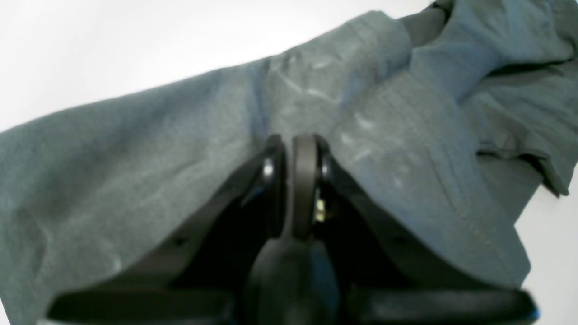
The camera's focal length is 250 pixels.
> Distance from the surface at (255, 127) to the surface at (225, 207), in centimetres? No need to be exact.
approximately 6 cm
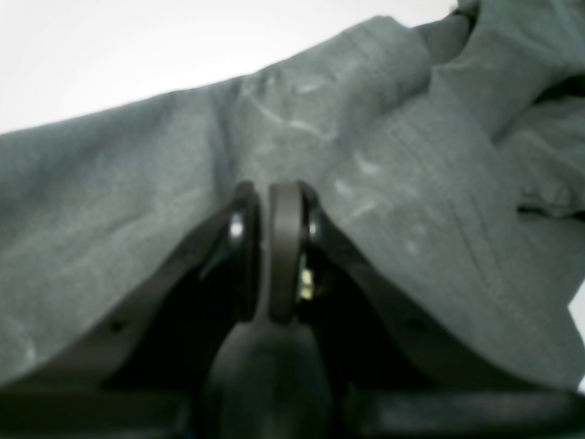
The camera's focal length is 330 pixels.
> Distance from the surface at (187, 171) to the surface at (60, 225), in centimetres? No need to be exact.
approximately 5 cm
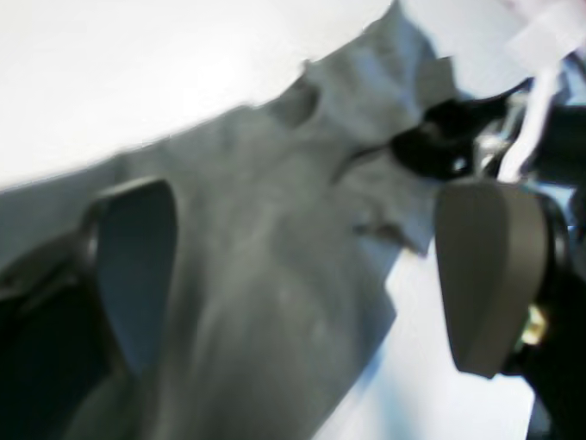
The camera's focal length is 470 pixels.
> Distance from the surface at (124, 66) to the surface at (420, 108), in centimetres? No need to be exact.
approximately 26 cm
